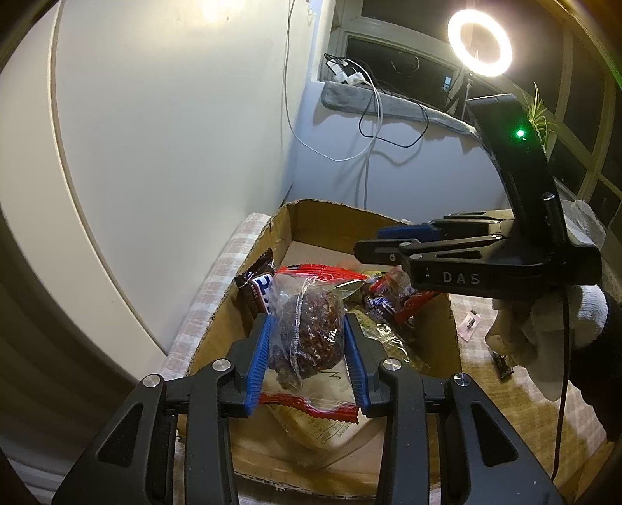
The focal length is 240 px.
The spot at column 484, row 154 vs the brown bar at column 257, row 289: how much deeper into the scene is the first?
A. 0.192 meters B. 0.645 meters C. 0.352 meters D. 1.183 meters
C
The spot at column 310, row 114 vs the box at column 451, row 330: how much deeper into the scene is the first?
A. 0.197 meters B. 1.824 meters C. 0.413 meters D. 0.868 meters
C
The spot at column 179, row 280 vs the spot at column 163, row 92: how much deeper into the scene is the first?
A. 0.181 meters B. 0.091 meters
B
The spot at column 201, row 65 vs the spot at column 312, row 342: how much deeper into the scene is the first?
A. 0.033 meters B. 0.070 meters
A
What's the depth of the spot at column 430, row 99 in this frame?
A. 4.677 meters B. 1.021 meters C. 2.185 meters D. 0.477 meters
B
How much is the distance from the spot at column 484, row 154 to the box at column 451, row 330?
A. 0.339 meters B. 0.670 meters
B
